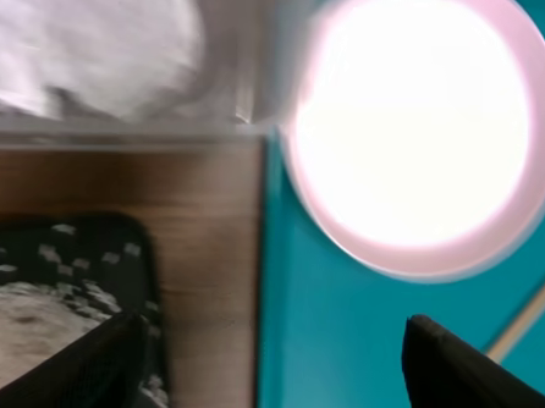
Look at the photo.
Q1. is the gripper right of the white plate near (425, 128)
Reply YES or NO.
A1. NO.

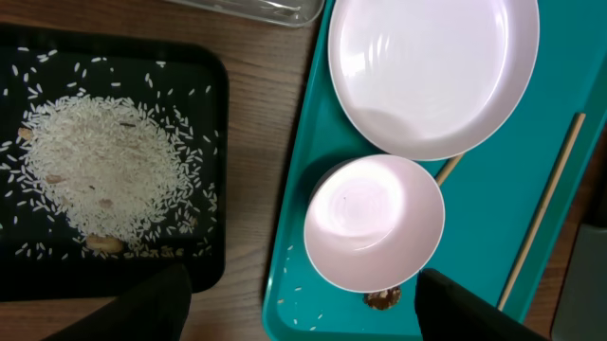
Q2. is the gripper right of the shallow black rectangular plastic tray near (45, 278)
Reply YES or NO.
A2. YES.

